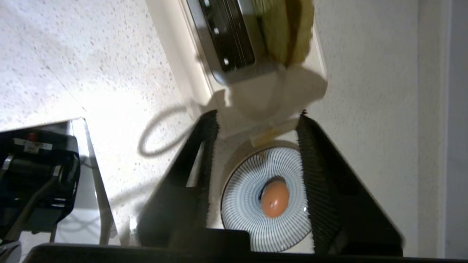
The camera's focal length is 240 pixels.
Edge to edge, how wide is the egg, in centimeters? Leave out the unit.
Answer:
4.5
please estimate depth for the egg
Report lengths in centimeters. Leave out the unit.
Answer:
37.5
